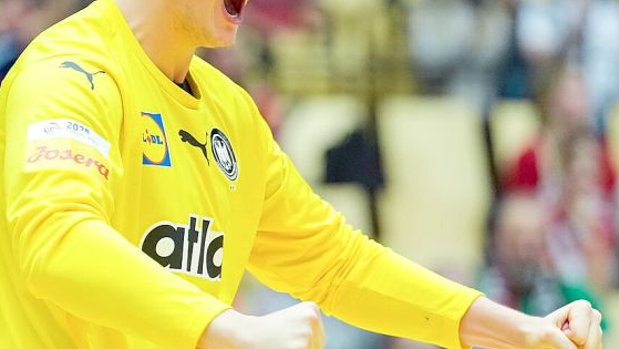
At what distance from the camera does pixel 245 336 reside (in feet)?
17.4

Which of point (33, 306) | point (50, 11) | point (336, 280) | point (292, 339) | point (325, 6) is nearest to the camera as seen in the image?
point (292, 339)

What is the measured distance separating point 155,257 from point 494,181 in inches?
493

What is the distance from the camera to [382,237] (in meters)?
18.3

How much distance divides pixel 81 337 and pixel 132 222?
0.32m

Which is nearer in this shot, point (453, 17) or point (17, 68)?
point (17, 68)

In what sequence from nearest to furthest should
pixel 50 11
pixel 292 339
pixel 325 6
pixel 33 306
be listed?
pixel 292 339 < pixel 33 306 < pixel 50 11 < pixel 325 6

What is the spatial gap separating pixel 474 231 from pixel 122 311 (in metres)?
13.4

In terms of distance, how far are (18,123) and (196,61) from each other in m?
1.41

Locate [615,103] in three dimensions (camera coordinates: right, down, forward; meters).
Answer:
(1.98, -0.46, 20.25)

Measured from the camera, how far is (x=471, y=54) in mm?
19860

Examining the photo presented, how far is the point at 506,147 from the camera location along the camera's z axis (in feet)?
62.9

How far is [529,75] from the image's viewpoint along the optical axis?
19.9 metres

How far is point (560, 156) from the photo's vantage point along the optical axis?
61.5 feet

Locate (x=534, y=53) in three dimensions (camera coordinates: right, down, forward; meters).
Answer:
(1.44, -0.77, 20.00)

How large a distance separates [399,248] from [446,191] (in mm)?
830

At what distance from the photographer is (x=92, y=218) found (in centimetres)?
564

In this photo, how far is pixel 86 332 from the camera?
247 inches

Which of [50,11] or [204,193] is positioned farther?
[50,11]

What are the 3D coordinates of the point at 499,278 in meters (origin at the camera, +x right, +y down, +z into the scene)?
(1.02, 0.56, 16.70)

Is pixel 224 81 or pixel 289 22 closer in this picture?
pixel 224 81

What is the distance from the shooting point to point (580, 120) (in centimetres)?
1893

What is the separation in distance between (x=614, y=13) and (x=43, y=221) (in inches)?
587
